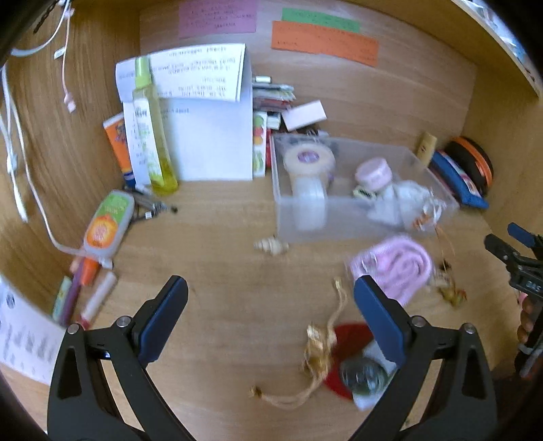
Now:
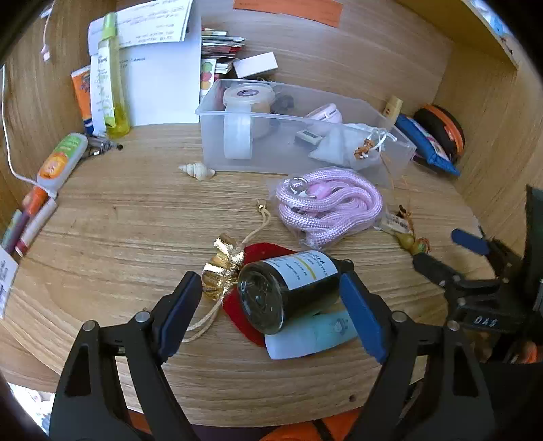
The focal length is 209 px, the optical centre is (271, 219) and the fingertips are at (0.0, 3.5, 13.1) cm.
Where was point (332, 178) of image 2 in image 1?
[393, 248]
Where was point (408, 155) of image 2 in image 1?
[452, 213]
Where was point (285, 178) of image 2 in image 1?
[355, 253]
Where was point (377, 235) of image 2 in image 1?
[426, 293]
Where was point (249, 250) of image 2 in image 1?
[339, 333]
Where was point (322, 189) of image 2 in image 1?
[386, 261]
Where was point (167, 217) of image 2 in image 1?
[253, 300]
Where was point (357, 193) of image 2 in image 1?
[412, 258]
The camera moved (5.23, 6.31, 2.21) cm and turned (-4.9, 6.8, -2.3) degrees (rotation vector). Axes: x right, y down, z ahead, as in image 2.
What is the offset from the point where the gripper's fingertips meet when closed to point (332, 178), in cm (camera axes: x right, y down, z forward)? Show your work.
Same point in image 1: (393, 248)
Lens distortion: too large to triangulate
Depth ≈ 21.4 cm
Right of the camera ≈ 6.5 cm
Down from the camera ≈ -4.4 cm
Offset = (right, down, depth) − fingertips = (6.5, -4.4, 21.4) − (0.0, 3.5, 13.1) = (6.5, -7.9, 8.3) cm
Between the fingers? no
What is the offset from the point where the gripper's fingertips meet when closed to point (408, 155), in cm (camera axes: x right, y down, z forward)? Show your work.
Same point in image 1: (452, 213)
Lens distortion: too large to triangulate
Depth ≈ 21.5 cm
Right of the camera ≈ 17.4 cm
Down from the camera ≈ -8.1 cm
Offset = (right, down, depth) − fingertips = (17.4, -8.1, 21.5) − (0.0, 3.5, 13.1) = (17.4, -11.6, 8.4) cm
Between the fingers? no
